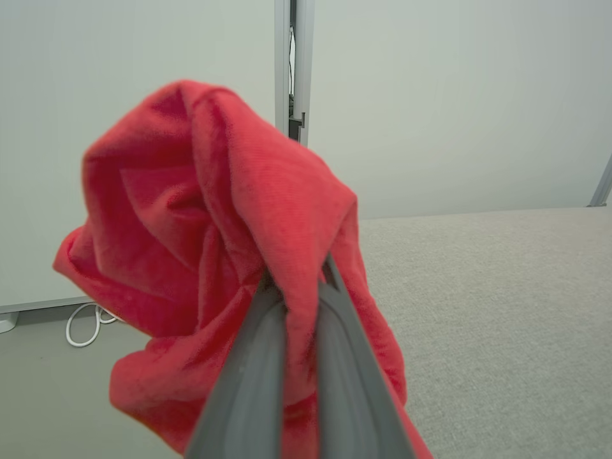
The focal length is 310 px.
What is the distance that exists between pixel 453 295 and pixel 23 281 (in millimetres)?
891

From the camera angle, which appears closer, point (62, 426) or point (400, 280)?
point (400, 280)

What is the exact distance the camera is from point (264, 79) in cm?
64.3

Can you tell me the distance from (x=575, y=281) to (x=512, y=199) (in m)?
0.709

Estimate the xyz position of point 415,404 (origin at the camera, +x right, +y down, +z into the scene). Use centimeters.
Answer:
(8.4, 13.5, 23.9)

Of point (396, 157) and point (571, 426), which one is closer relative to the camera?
point (571, 426)

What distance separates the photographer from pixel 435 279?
0.371 metres

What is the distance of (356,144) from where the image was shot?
76.1cm

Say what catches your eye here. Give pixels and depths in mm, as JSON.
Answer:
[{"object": "seat", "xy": [535, 306], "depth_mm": 331}]

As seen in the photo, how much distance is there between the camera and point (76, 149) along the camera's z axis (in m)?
0.605

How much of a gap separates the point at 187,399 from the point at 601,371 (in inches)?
13.42

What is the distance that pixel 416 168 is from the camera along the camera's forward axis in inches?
32.95

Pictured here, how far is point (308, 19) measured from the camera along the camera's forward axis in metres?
0.614

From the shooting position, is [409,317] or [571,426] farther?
[409,317]

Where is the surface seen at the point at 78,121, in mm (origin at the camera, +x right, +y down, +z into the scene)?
(-440, -209, 585)

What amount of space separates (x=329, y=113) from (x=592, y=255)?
542 mm

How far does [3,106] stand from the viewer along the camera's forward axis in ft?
1.770

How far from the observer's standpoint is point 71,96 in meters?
0.564
